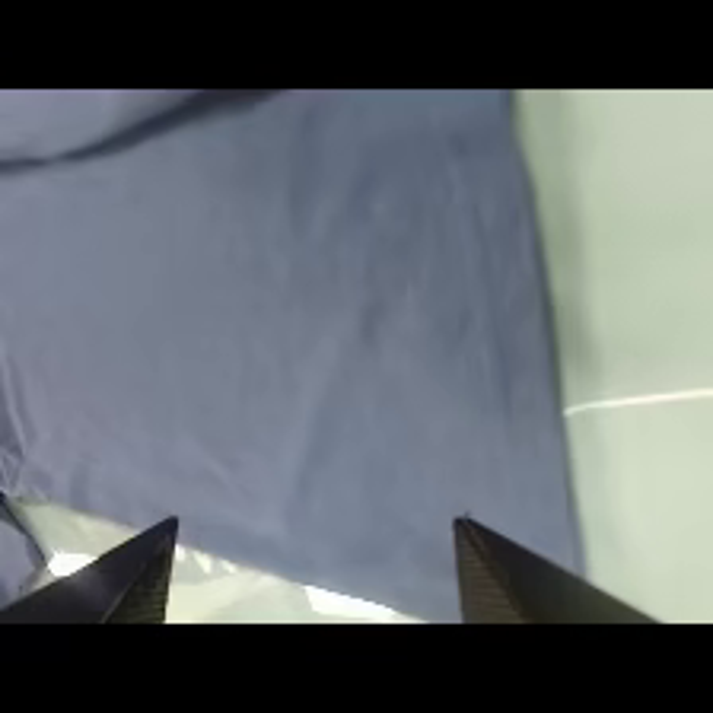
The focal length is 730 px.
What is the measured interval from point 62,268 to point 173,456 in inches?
4.22

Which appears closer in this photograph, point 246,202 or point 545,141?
point 545,141

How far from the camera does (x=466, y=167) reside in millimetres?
200

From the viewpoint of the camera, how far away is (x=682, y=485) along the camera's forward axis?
0.190 meters

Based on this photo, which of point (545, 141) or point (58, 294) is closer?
point (545, 141)

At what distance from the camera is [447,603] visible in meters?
0.263

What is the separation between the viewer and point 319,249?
0.245 meters

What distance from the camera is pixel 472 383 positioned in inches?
8.75

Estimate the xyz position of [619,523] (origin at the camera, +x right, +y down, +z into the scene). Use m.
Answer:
(0.087, 0.036, 0.206)

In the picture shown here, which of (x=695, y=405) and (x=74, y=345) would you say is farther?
(x=74, y=345)

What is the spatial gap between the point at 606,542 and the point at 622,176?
0.102m

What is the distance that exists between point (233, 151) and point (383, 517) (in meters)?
0.142

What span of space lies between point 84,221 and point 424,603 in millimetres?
221

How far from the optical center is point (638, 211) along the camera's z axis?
6.88 inches

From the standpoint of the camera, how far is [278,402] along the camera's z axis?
286mm

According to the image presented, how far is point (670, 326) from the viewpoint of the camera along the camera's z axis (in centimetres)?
17.9

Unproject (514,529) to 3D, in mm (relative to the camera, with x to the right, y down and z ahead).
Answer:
(65, 42, 231)

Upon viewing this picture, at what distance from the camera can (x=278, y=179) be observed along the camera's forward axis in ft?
0.807

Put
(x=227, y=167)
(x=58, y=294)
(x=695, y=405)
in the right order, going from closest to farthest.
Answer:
(x=695, y=405)
(x=227, y=167)
(x=58, y=294)

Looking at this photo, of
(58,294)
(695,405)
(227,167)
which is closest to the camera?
(695,405)

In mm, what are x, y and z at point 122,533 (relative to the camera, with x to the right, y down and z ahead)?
(-106, 78, 414)

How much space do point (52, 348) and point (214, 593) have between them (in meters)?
0.156

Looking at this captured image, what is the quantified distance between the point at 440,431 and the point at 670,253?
89 millimetres
